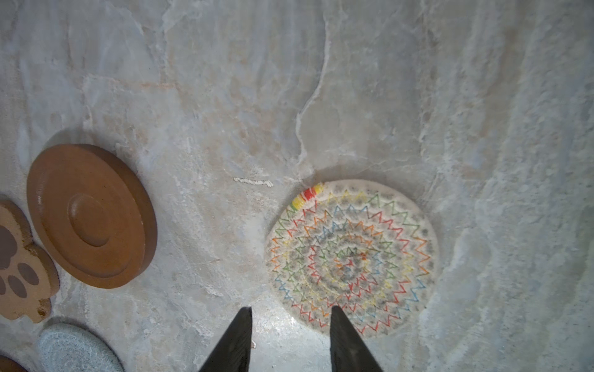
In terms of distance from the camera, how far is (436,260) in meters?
0.123

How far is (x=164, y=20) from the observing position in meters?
0.125

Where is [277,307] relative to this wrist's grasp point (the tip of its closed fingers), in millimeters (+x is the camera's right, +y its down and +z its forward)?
(-6, 26, 64)

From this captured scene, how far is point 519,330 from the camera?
12.9 cm

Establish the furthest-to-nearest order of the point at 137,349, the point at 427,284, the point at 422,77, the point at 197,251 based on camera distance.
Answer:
the point at 137,349 → the point at 197,251 → the point at 427,284 → the point at 422,77

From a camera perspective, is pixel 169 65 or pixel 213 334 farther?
pixel 213 334

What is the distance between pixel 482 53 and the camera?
101 millimetres

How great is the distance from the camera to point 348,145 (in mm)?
122

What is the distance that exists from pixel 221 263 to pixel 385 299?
0.387 ft

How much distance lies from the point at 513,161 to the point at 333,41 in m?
0.111

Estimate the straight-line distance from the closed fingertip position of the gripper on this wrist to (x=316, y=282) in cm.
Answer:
5.3

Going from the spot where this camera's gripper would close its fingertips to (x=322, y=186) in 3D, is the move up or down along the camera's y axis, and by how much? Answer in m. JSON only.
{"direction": "up", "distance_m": 0.058}

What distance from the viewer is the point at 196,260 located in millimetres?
162

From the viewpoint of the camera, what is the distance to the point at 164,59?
0.131 metres

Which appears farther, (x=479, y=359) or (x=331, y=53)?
(x=479, y=359)

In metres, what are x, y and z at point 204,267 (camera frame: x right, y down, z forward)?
(-0.064, 0.049, 0.163)

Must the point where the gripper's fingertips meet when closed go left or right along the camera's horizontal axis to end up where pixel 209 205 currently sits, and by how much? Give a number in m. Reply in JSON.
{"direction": "left", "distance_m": 0.054}

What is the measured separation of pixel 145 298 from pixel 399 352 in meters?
0.208

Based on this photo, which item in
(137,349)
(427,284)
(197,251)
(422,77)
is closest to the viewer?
(422,77)

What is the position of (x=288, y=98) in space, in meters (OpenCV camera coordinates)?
(0.001, -0.056, 0.122)

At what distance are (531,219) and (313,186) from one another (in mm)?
120

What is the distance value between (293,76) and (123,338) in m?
0.261

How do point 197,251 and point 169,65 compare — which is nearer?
point 169,65

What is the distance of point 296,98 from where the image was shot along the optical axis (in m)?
0.122

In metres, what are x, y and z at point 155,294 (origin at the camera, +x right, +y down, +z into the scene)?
(-0.112, 0.075, 0.179)

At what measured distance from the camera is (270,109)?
0.412ft

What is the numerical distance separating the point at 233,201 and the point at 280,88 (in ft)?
0.242
